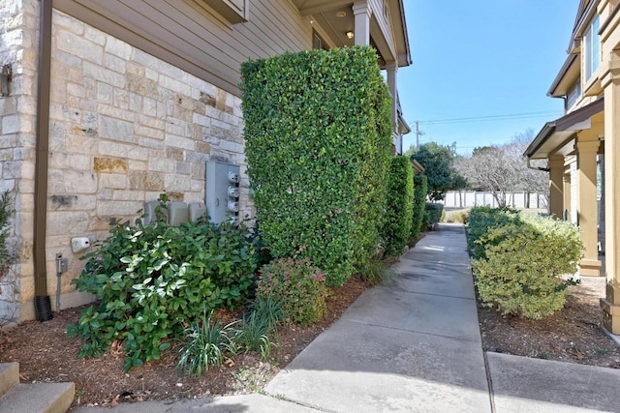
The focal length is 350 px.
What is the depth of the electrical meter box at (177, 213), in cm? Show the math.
Endpoints: (178, 201), (178, 226)
True span ≈ 32.5 cm
Span in pixels = 226 - 201 = 25 px
Distance = focal length · true span / span in pixels = 350 · 32.5 / 25 = 455.0 cm
